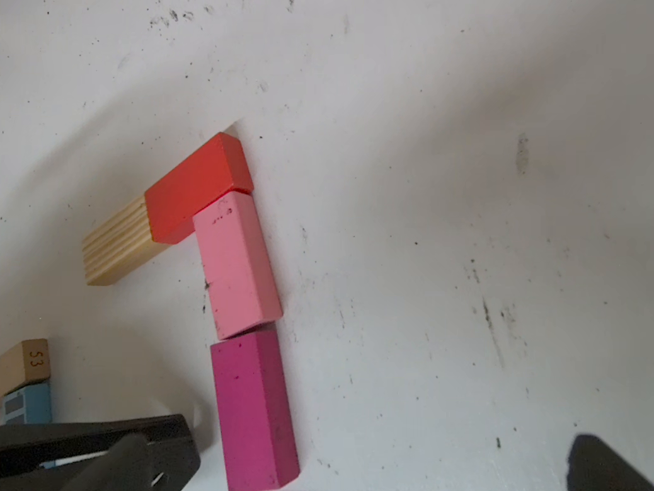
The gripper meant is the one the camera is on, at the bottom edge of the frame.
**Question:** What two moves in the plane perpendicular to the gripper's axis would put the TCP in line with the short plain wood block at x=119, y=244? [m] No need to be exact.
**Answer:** 0.13 meters left / 0.03 meters down

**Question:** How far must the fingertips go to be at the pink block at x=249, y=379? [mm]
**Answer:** about 105 millimeters

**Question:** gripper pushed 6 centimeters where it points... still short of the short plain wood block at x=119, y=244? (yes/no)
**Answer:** yes

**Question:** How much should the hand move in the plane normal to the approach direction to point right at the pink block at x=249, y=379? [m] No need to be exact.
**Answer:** 0.05 meters left / 0.05 meters down

